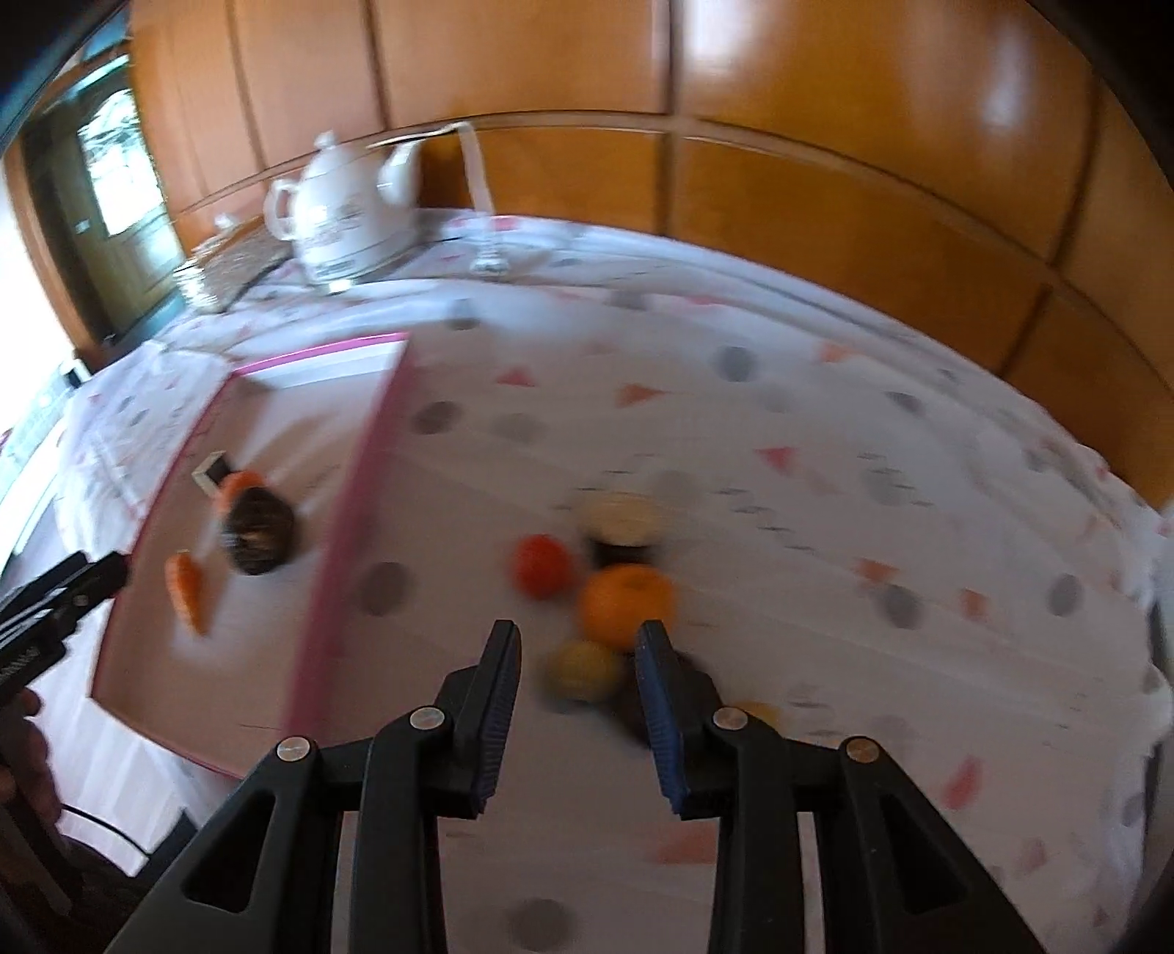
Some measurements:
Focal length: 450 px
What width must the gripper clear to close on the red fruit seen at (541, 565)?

1.2 inches.

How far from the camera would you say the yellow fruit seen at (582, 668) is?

6.7 inches.

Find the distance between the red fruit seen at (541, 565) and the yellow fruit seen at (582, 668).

2.0 inches.

